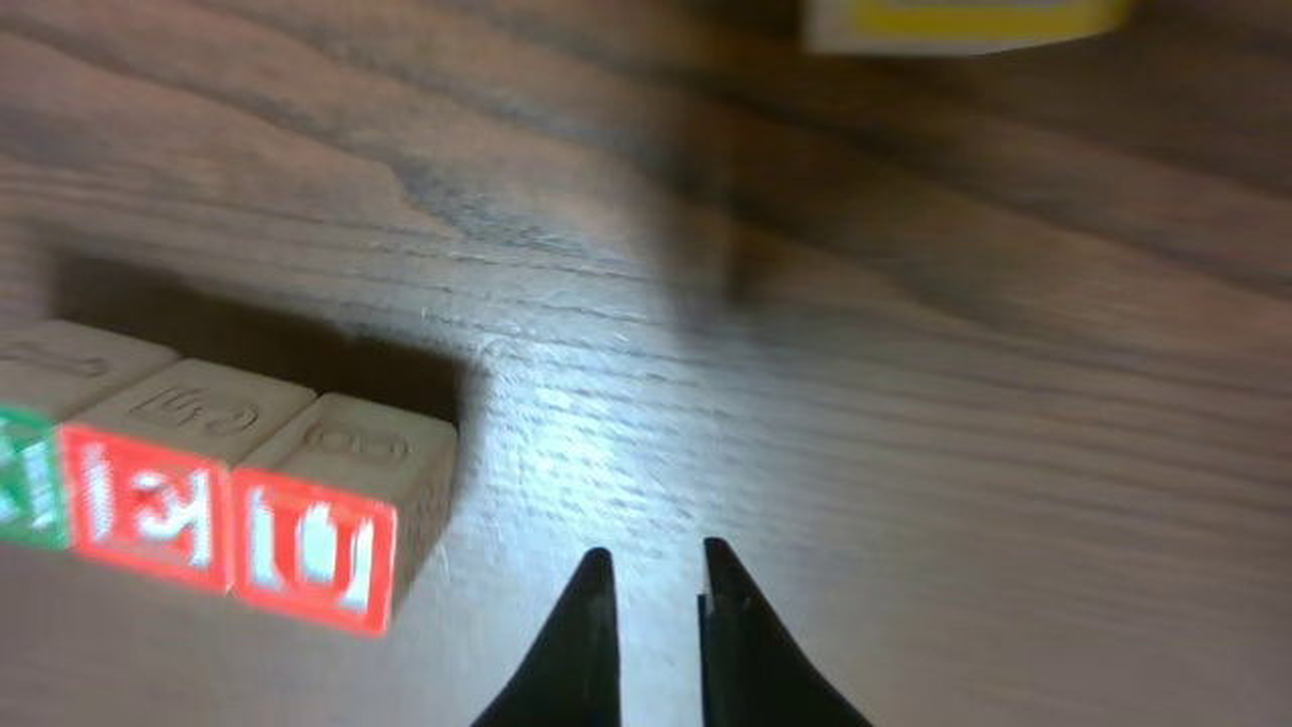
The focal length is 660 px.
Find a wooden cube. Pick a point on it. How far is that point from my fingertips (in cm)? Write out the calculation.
Where the fingertips would meet: pixel (638, 601), depth ~ 9.5 cm
Wooden cube: pixel (154, 443), depth ~ 11.0 cm
Ahead = object depth - fingertip depth = 11.0 - 9.5 = 1.5 cm
Right of the fingertips ~ -8.2 cm
Down from the fingertips ~ -2.1 cm
Distance = sqrt(ahead**2 + right**2 + down**2) = sqrt(1.5**2 + (-8.2)**2 + (-2.1)**2) = 8.6 cm
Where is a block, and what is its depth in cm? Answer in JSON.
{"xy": [344, 485], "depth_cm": 11.2}
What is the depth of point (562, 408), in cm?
13.4
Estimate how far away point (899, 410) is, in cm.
12.7
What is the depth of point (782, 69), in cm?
10.7
